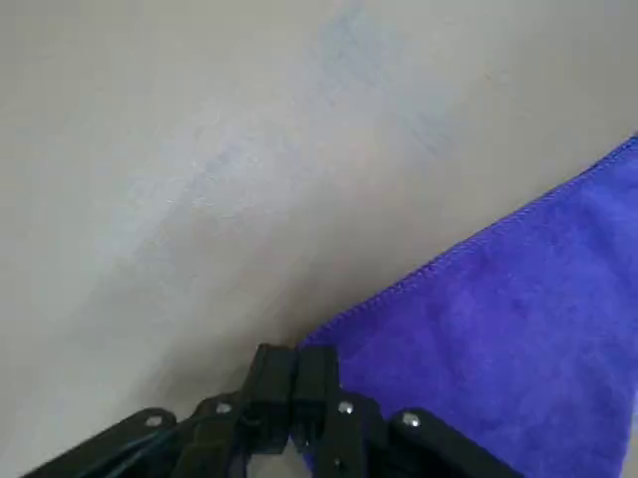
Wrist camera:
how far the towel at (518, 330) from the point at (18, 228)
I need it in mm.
About 238 millimeters apart.
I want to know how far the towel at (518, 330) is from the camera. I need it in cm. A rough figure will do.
Approximately 20 centimeters.
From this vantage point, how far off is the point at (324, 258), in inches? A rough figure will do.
7 inches, roughly.
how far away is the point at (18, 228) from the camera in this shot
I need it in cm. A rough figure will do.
The camera is 16 centimeters from the point at (18, 228).
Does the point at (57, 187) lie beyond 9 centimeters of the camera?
Yes.
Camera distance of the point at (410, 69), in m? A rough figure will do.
Its depth is about 0.19 meters.
